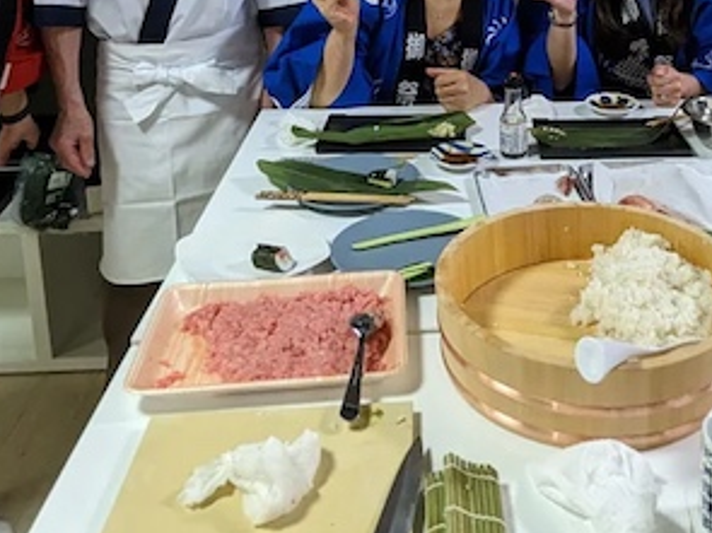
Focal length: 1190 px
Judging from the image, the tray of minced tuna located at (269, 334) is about 0.9 ft long.
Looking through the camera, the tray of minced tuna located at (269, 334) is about 4.1 ft away.
